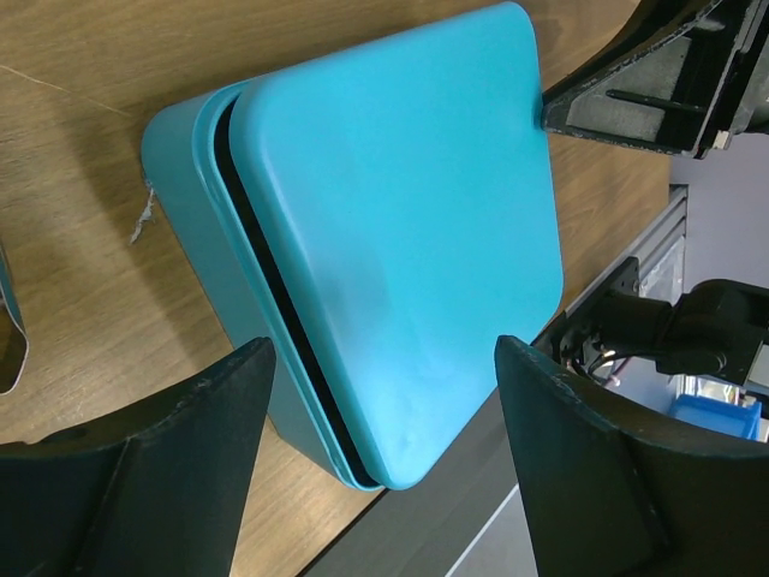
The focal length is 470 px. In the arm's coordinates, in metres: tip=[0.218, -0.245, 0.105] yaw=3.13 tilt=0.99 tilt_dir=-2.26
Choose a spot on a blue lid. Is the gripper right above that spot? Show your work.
Blue lid: at (391, 155)
Going straight down, the gripper lands at: (327, 331)
Offset right in the image: about 0.032 m
Offset up in the image: about 0.063 m
Image right, in the arm's axes = (cos(yaw), sin(yaw)) = (cos(3.13), sin(3.13)) = (-1.000, 0.012)
Image up, in the arm's axes = (-sin(yaw), cos(yaw)) = (-0.012, -1.000)
Move = offset right * image right + offset up * image up = 0.032 * (-1.000, 0.012) + 0.063 * (-0.012, -1.000) = (-0.033, -0.063) m
Goal = tip + move = (0.218, -0.245) + (-0.033, -0.063) = (0.185, -0.308) m
Length of the move = sqrt((-0.033)^2 + (-0.063)^2) = 0.071 m
Lined up (within 0.02 m)? 0.071 >= 0.02, so no
